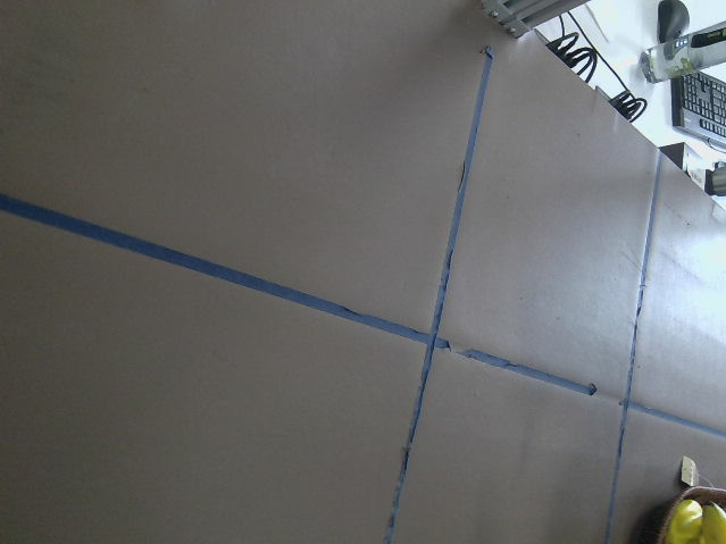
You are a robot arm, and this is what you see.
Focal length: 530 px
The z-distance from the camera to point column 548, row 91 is 26 inches.
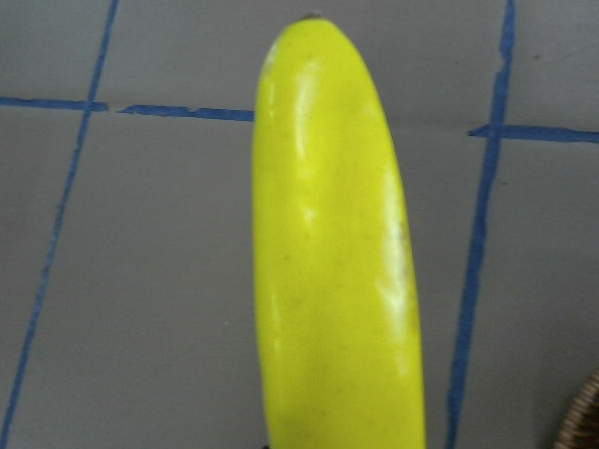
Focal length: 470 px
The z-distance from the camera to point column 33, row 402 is 18 inches.
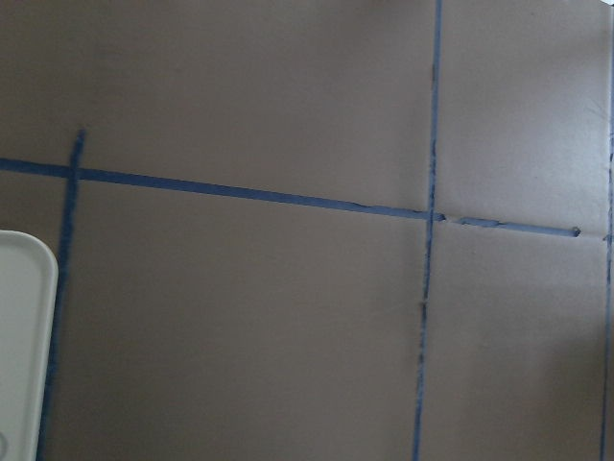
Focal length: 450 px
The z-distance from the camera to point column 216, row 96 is 17 inches.
